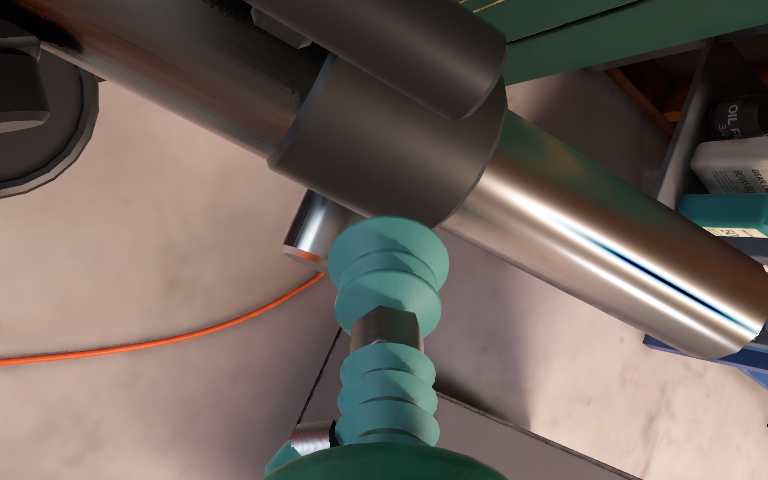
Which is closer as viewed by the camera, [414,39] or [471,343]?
[414,39]

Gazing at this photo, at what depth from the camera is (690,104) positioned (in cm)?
103.9

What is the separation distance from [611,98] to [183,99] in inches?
54.27

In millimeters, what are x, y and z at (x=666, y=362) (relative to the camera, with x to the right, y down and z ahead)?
(713, 309, 1533)

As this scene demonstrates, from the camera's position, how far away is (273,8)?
0.383 feet

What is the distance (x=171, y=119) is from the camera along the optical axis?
871 millimetres

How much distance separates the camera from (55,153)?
1.410ft

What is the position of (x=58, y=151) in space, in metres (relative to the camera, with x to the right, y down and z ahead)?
(-0.231, -0.063, 0.431)

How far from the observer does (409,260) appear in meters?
0.113

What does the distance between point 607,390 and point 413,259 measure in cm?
144.2

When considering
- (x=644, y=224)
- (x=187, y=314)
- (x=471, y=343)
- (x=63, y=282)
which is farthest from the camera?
(x=471, y=343)

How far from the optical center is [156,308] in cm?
87.3

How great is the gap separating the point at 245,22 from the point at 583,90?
1303 mm

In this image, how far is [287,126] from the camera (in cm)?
15.1

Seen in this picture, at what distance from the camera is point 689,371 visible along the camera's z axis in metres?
1.588

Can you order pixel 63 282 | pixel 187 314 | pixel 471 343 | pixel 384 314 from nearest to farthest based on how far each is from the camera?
pixel 384 314 → pixel 63 282 → pixel 187 314 → pixel 471 343

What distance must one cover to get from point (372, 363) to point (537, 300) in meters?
1.231

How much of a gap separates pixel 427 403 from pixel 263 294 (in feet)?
2.908

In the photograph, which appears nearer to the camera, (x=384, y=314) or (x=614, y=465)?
(x=384, y=314)

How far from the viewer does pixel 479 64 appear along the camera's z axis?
122 mm

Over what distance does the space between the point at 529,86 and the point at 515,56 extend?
676 millimetres

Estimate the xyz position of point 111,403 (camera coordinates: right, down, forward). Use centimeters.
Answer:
(-38.0, 22.8, 84.7)

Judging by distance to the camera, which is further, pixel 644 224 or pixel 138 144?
pixel 138 144
